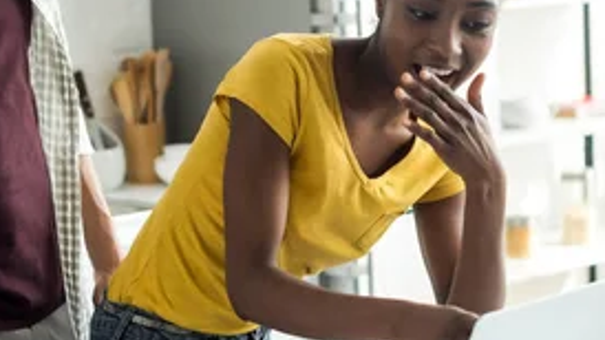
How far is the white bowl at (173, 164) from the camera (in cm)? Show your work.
Endpoints: (187, 143), (164, 185)
True size ≈ 11.0 cm
Apparent size = √((187 − 164)² + (185 − 143)²) = 48 px
Focal length ≈ 1810 px
Depth = focal length × true size ÷ apparent size = 1810 × 11.0 ÷ 48 = 414.8 cm
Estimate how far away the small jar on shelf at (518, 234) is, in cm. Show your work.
Endpoints: (518, 214), (518, 259)
True size ≈ 12.1 cm
Apparent size = 259 − 214 = 45 px
Depth = focal length × true size ÷ apparent size = 1810 × 12.1 ÷ 45 = 486.7 cm
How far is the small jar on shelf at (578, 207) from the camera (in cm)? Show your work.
Endpoints: (576, 171), (577, 245)
True size ≈ 21.0 cm
Apparent size = √((577 − 576)² + (245 − 171)²) = 74 px
Depth = focal length × true size ÷ apparent size = 1810 × 21.0 ÷ 74 = 513.6 cm
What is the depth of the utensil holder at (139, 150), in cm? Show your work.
Endpoints: (141, 123), (141, 185)
True size ≈ 14.7 cm
Apparent size = 185 − 123 = 62 px
Depth = focal length × true size ÷ apparent size = 1810 × 14.7 ÷ 62 = 429.1 cm
